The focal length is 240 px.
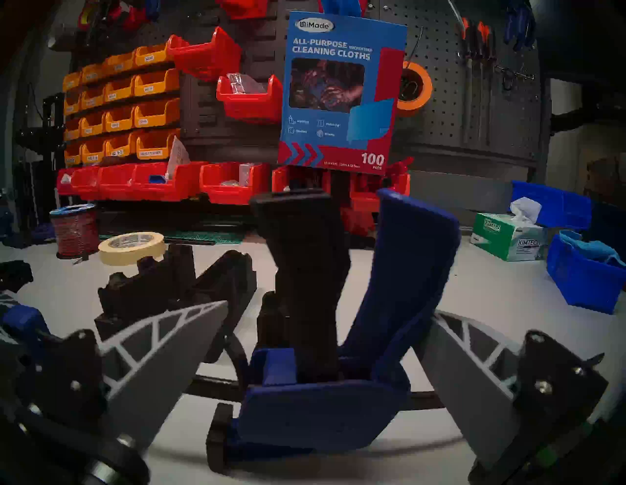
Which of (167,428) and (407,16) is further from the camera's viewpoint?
(407,16)

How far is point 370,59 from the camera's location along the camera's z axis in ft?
1.062

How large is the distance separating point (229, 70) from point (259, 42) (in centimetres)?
11.4

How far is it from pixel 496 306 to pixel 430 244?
0.314 metres

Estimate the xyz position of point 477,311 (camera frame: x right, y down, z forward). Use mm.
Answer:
(215, 90, 277)

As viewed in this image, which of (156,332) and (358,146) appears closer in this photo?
(156,332)

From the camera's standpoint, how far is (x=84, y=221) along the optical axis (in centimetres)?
37.8

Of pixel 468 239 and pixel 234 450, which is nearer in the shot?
pixel 234 450

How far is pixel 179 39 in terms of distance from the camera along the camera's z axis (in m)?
0.392

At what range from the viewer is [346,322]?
0.848ft

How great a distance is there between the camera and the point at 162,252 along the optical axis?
0.415 metres

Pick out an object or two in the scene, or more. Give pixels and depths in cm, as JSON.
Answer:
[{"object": "blue pistol handle", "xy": [407, 270], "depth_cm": 8.0}]

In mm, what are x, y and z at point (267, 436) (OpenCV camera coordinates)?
(-21, 97, 105)

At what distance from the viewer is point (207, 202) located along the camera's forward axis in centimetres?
70.6

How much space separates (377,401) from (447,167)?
0.629 m

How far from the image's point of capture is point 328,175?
1.363ft

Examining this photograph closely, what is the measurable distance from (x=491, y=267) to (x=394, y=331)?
44.9cm

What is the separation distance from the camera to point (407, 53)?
0.483 m
